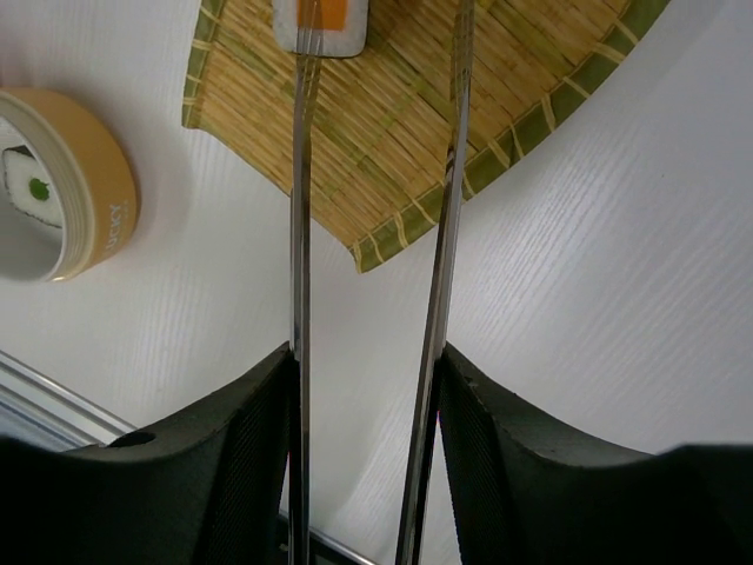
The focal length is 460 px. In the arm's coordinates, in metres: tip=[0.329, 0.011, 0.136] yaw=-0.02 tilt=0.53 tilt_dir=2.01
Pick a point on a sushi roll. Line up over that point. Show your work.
Sushi roll: pixel (32, 197)
Going straight down, the gripper lands at: (422, 237)
Offset right in the image ≈ -0.236 m
Offset up in the image ≈ 0.016 m
Image right, in the arm's axes = (cos(yaw), sin(yaw)) = (cos(-0.02), sin(-0.02)) = (1.000, -0.020)
Image up, in the arm's axes = (-sin(yaw), cos(yaw)) = (0.020, 1.000)
Move = offset right × image right + offset up × image up = -0.236 × (1.000, -0.020) + 0.016 × (0.020, 1.000) = (-0.236, 0.021) m
Goal = tip + move = (0.329, 0.011) + (-0.236, 0.021) = (0.093, 0.032) m
Distance to move = √((-0.236)² + 0.021²) = 0.237 m
Lined up to begin with (within 0.02 m)? 0.237 ≥ 0.02, so no
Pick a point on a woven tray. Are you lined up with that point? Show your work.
Woven tray: pixel (545, 52)
Going straight down, the gripper lands at: (422, 237)
Offset right in the image ≈ 0.051 m
Offset up in the image ≈ 0.093 m
Image right, in the arm's axes = (cos(yaw), sin(yaw)) = (cos(-0.02), sin(-0.02)) = (1.000, -0.020)
Image up, in the arm's axes = (-sin(yaw), cos(yaw)) = (0.020, 1.000)
Move = offset right × image right + offset up × image up = 0.051 × (1.000, -0.020) + 0.093 × (0.020, 1.000) = (0.053, 0.092) m
Goal = tip + move = (0.329, 0.011) + (0.053, 0.092) = (0.382, 0.103) m
Distance to move = √(0.053² + 0.092²) = 0.106 m
Lined up (within 0.02 m)? 0.106 ≥ 0.02, so no
